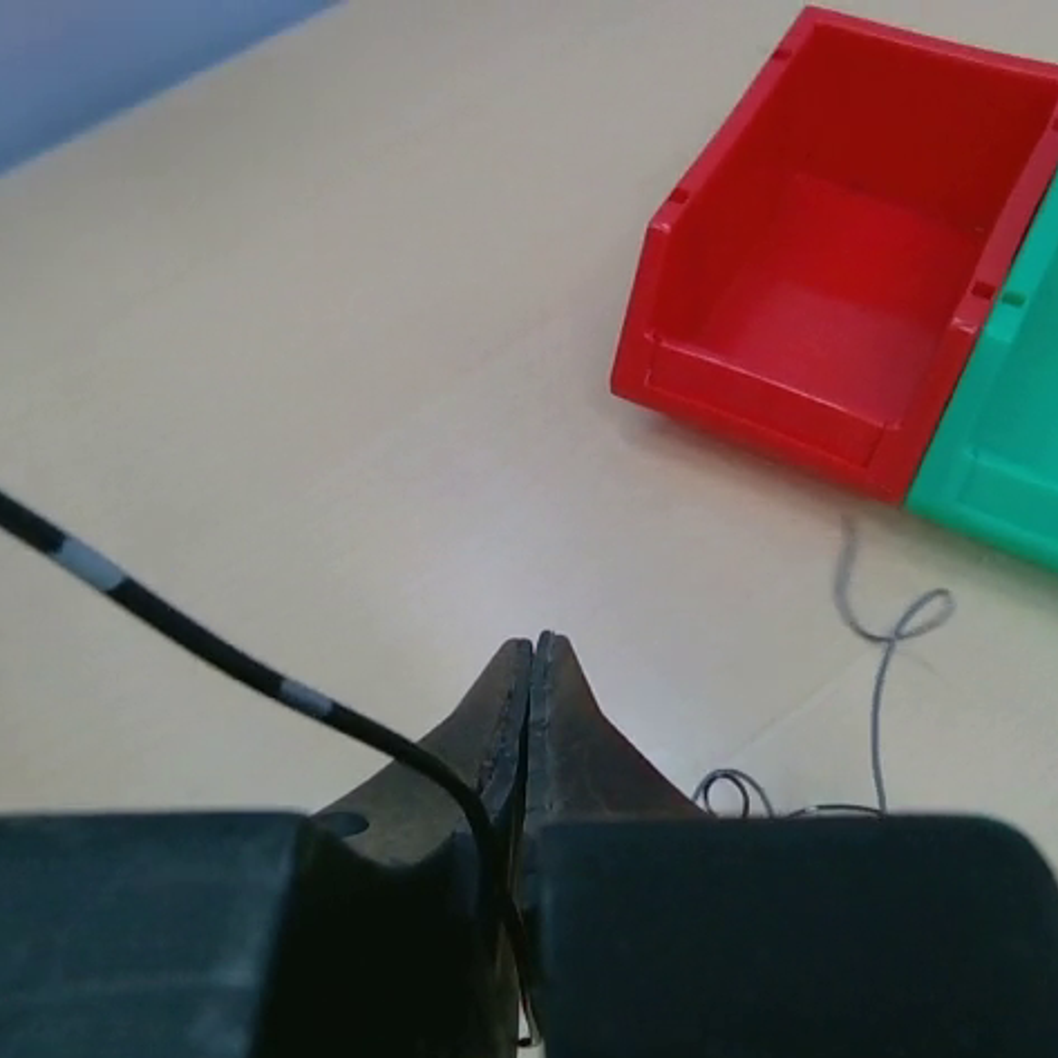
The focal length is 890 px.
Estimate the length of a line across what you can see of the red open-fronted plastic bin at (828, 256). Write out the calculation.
Actual size ≈ 11.9 cm
Opposite edges: (699, 161), (995, 299)
Size in pixels = √((995 - 699)² + (299 - 161)²) = 327 px
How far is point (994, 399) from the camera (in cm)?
35.7
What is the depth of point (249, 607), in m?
0.356
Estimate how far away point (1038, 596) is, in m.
0.320
